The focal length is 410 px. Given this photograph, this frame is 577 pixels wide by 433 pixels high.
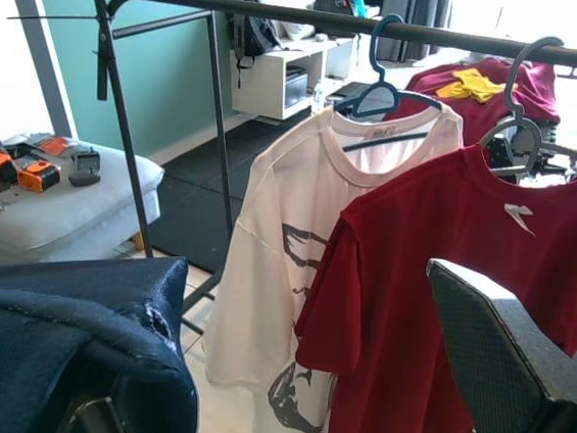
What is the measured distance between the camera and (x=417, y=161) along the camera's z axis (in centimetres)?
47.2

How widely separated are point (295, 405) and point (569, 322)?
36.3 centimetres

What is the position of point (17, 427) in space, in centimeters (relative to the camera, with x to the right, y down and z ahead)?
(-4.9, 3.8, 7.4)

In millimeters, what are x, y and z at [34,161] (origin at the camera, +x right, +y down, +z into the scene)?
(-819, -176, 1303)

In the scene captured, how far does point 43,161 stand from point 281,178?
105.3 centimetres

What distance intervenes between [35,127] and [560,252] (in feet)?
5.46

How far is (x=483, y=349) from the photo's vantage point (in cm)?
8.3

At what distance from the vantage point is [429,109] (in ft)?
1.57

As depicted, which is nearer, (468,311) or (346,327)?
(468,311)

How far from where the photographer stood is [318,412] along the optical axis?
603 mm

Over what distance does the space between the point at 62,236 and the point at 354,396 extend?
0.91 m

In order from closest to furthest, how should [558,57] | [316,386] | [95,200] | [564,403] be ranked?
[564,403] → [558,57] → [316,386] → [95,200]

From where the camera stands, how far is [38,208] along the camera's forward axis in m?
1.12

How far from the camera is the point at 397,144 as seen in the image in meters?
0.50

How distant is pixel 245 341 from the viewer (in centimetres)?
53.5

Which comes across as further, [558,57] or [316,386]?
[316,386]

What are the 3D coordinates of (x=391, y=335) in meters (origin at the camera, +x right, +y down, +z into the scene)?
(0.123, 0.143, 0.503)

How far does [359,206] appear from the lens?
423 mm

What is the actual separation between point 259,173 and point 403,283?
0.661 feet

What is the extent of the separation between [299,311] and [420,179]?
8.73 inches

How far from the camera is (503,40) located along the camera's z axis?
1.337 feet

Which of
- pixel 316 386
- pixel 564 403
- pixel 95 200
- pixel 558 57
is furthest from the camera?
pixel 95 200
